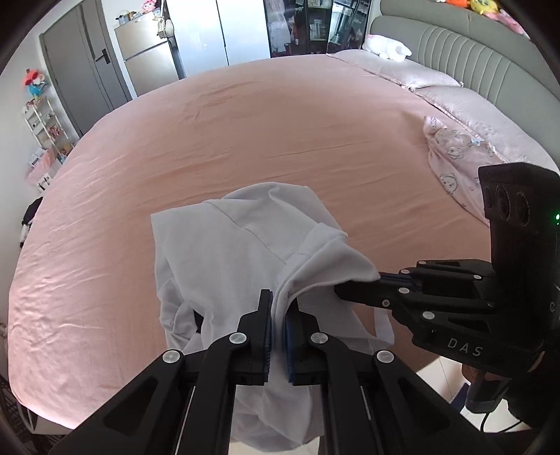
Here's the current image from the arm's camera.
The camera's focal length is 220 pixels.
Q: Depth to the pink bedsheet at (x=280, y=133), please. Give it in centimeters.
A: The camera is 38.5 centimeters from the pink bedsheet at (x=280, y=133).
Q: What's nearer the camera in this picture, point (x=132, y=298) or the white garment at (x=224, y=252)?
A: The white garment at (x=224, y=252).
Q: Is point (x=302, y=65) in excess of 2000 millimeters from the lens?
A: No.
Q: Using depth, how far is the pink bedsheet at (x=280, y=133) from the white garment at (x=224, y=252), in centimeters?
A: It comes to 31.0 centimeters.
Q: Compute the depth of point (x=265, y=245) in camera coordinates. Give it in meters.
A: 0.169 meters or so.
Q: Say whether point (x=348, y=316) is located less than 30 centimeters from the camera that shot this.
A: Yes.
